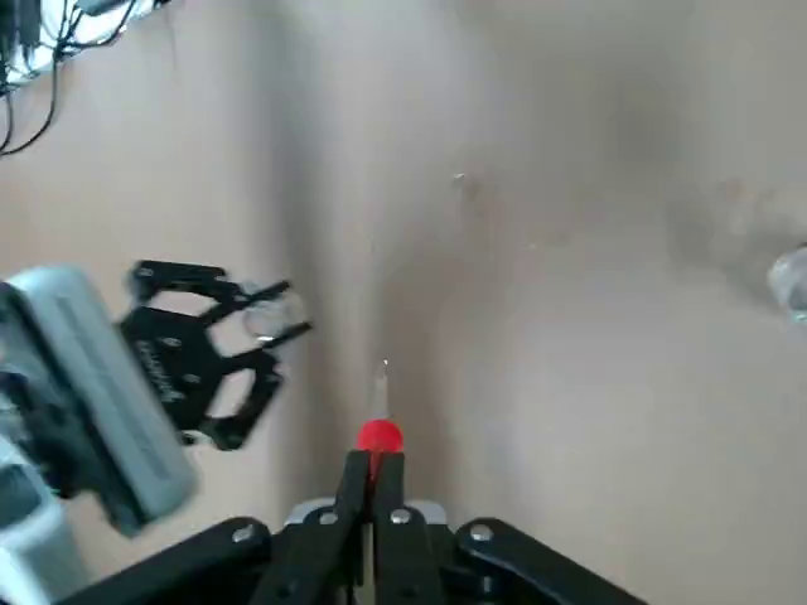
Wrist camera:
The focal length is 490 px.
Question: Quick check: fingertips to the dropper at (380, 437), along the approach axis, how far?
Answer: roughly 0.007m

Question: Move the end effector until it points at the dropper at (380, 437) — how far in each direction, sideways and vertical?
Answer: right by 0.000m / up by 0.010m

